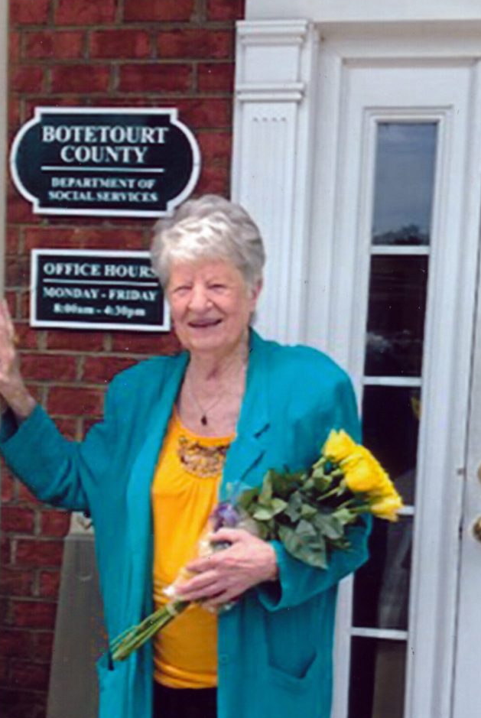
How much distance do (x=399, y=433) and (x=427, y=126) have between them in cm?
88

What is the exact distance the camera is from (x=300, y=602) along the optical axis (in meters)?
2.34

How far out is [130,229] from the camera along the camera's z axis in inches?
137

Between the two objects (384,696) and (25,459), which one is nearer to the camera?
(25,459)

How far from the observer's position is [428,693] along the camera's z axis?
343cm

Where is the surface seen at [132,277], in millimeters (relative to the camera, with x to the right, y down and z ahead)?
(-313, -236, 3449)

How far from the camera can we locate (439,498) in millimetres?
3408

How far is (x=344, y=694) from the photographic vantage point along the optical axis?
349cm

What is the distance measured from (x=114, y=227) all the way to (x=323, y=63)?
757 millimetres

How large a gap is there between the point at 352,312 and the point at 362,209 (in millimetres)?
295

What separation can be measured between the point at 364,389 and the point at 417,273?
367 millimetres

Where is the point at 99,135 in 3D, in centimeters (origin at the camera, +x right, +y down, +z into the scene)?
(-41, -64, 348)

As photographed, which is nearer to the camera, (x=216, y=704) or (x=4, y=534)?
(x=216, y=704)

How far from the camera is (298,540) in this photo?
2256 millimetres

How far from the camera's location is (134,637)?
2380mm

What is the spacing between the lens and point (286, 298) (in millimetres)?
3336

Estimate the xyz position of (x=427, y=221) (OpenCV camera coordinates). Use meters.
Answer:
(0.54, -0.39, 3.43)

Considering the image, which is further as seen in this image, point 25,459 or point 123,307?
point 123,307

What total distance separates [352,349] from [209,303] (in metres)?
1.11

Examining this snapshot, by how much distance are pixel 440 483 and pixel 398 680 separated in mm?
617

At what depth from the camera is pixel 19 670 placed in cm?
357
